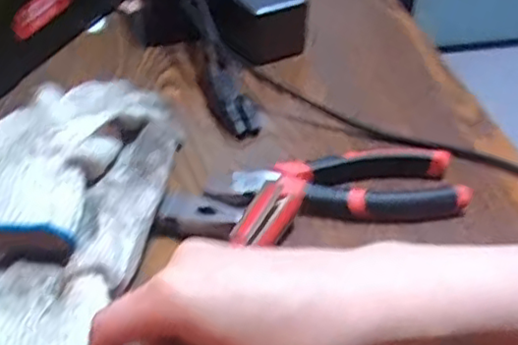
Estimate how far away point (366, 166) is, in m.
0.41
